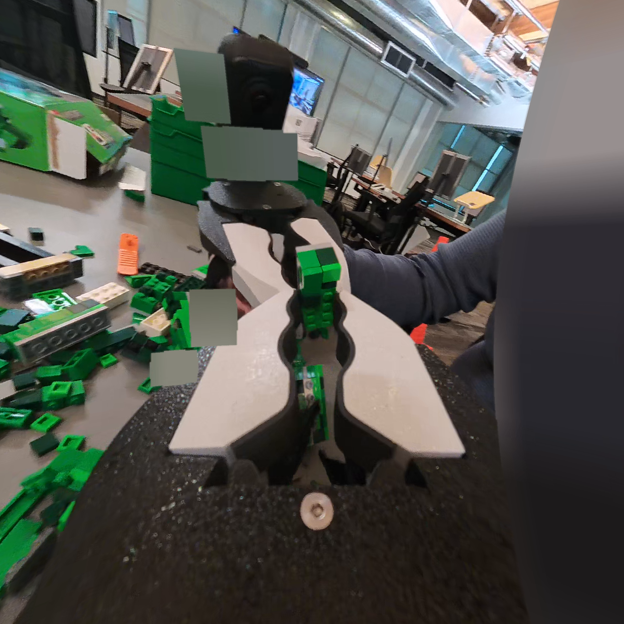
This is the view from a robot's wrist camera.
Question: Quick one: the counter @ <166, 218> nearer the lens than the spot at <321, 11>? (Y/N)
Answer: Y

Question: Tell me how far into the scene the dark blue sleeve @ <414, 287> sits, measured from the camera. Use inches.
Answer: 14.9 in or so.

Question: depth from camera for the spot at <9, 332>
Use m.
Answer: Roughly 0.155 m.

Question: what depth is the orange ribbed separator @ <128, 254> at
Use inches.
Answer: I'd say 11.1 in.

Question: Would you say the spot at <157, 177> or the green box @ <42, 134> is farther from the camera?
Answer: The spot at <157, 177> is further.

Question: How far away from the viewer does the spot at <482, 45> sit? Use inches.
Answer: Estimated at 163.1 in.

